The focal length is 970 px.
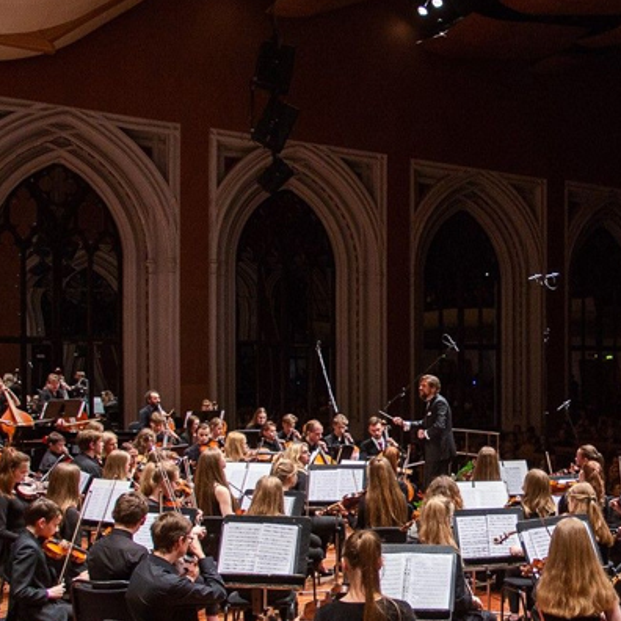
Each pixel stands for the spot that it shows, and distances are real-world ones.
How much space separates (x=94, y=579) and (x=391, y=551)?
1801 millimetres

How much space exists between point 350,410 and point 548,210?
231 inches

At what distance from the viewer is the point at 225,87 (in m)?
16.2

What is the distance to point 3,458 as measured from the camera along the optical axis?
7919mm

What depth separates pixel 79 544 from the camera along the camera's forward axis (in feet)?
27.9

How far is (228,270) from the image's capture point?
1641 cm

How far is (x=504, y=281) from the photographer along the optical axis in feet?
63.3

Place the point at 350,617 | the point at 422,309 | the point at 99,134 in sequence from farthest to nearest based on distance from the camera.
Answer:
the point at 422,309
the point at 99,134
the point at 350,617

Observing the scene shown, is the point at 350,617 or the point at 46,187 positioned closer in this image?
the point at 350,617

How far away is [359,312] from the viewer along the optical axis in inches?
686

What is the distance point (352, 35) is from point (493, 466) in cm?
1097

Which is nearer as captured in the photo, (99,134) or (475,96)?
(99,134)

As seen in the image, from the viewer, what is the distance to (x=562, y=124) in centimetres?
1963

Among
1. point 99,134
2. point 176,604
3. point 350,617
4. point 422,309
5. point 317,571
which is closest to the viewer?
point 350,617

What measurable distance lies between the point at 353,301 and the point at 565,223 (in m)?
5.08

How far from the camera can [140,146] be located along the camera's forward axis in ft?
51.7

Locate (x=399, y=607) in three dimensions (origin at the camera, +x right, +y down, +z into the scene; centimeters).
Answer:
(41, 138, 441)

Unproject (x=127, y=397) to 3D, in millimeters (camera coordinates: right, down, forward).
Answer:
(-2822, 1380, 15601)

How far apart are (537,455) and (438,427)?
6115mm

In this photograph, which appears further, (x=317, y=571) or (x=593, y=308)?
(x=593, y=308)

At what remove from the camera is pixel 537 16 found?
53.8 ft

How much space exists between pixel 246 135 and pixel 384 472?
32.1 ft

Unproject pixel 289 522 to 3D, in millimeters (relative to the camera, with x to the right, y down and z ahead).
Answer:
(-131, 1344, 6128)
